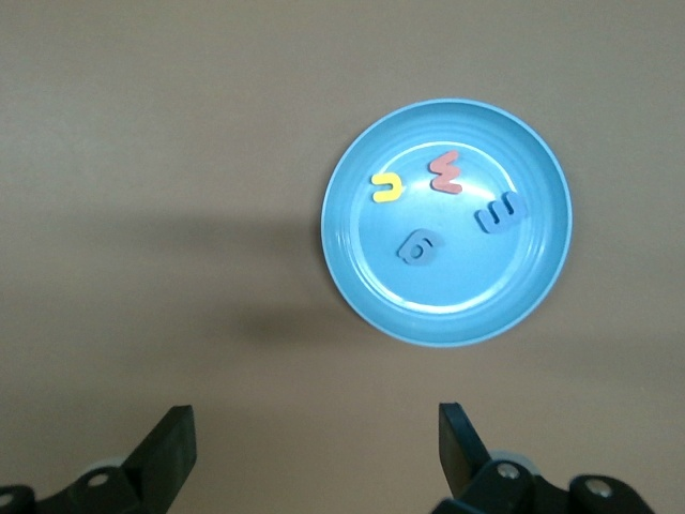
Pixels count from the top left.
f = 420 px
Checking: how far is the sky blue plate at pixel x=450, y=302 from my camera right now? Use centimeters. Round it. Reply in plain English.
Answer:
Seen from the camera, the sky blue plate at pixel x=450, y=302 lies at a depth of 35 centimeters.
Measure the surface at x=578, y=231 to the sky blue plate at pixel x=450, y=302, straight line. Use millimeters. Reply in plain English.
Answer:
The distance of the surface at x=578, y=231 from the sky blue plate at pixel x=450, y=302 is about 122 millimeters.
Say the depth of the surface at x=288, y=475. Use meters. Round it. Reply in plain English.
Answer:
The camera is separated from the surface at x=288, y=475 by 0.40 meters.
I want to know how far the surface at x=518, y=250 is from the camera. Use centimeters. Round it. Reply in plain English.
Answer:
The depth of the surface at x=518, y=250 is 34 centimeters.
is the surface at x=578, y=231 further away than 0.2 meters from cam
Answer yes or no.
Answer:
Yes.
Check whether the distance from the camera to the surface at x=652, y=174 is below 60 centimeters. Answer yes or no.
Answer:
Yes.
